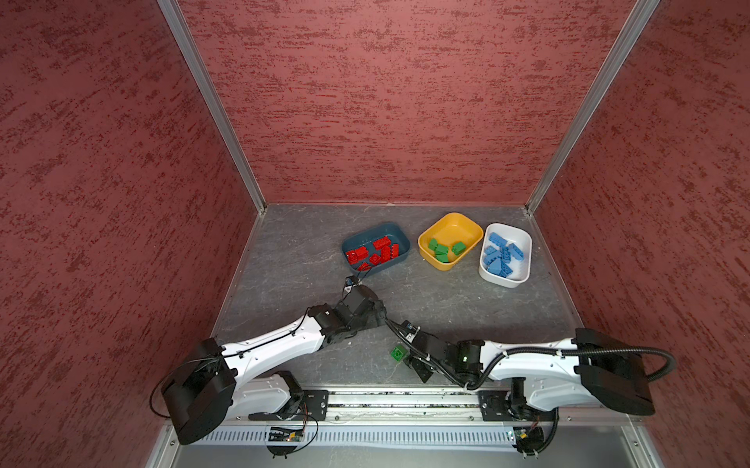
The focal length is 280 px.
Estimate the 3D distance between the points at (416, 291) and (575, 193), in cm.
66.1
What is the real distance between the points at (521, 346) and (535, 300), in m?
0.502
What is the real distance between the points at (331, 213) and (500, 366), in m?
0.873
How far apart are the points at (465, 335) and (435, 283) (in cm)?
20.0
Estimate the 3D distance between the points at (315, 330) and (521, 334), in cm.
67.4
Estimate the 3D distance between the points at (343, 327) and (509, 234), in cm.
77.1
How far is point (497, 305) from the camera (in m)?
0.952
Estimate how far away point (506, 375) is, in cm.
55.3
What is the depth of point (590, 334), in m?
0.462
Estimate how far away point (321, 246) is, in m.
1.103
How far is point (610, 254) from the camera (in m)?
0.847
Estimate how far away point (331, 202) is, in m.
1.275
